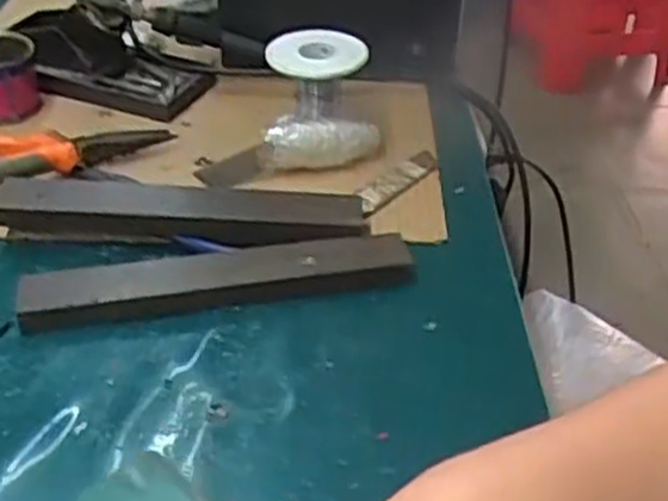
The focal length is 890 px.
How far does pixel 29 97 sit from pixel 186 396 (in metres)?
0.313

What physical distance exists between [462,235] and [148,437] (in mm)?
228

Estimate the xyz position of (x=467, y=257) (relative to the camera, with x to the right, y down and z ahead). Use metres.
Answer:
(0.080, 0.004, 0.529)

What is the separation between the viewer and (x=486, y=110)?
2.271 feet

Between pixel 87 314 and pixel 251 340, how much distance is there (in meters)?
0.088

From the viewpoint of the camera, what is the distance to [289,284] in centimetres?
49.2

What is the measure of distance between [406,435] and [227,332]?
0.117 meters

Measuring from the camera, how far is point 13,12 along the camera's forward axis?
2.767 feet

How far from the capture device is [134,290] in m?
0.484

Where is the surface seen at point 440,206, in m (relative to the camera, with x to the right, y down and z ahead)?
(0.068, -0.028, 0.562)

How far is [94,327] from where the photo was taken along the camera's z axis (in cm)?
47.8

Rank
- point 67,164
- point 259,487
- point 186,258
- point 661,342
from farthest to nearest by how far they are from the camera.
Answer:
point 661,342 → point 67,164 → point 186,258 → point 259,487

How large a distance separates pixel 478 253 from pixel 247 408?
0.178m

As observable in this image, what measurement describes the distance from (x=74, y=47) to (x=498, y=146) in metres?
0.349

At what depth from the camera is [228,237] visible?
52.1 centimetres

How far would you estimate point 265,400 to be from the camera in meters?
0.440

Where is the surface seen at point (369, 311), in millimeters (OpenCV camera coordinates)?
(19, 33, 484)

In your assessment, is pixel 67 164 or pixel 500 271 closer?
pixel 500 271

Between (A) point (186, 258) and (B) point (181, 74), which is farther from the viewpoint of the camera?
(B) point (181, 74)

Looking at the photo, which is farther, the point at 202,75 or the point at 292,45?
the point at 202,75

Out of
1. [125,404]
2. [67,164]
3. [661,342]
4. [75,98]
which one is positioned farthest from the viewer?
[661,342]

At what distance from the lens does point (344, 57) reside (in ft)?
1.949

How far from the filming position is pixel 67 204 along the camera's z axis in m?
0.524
